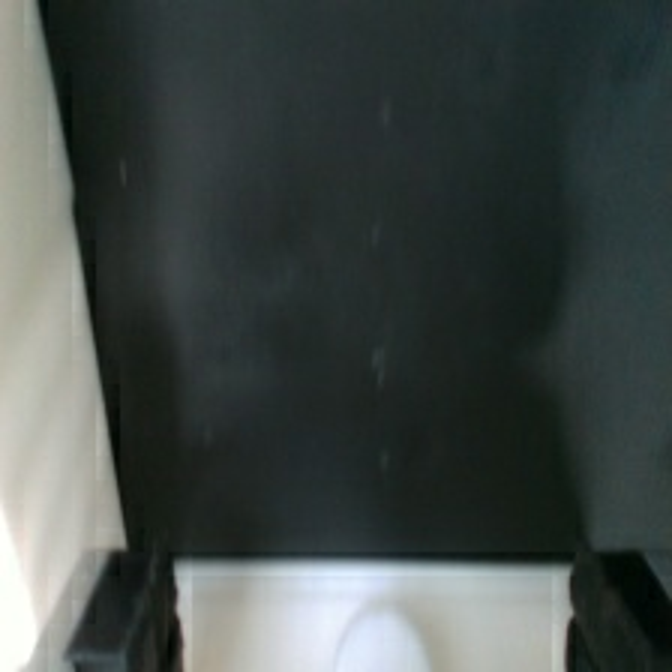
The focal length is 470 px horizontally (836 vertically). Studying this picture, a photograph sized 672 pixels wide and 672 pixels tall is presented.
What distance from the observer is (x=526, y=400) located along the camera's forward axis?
0.328 feet

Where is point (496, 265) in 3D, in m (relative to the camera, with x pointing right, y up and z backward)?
(0.029, 0.007, -0.089)

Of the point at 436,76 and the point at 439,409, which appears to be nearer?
the point at 436,76

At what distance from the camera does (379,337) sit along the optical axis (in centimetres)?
9.4

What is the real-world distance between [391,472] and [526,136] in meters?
0.048

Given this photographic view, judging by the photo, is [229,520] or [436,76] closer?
[436,76]

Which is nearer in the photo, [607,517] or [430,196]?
[430,196]

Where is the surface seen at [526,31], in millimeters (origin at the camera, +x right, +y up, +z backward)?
(30, 27, -76)

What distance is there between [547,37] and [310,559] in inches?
2.76

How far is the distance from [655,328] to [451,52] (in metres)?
0.054

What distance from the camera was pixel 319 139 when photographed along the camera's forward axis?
81mm

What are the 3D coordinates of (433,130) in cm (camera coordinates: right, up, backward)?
(1.6, 1.9, -8.1)

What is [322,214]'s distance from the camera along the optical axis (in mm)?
85

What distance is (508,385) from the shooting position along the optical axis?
99 mm

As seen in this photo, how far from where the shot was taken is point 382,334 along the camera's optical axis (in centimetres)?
9.4

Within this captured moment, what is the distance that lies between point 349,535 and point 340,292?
31mm

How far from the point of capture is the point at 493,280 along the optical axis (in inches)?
3.56

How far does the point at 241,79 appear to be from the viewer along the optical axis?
0.253 ft

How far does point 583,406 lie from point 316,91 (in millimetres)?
68

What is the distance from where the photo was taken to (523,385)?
9.9 cm

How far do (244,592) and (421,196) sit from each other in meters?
0.057
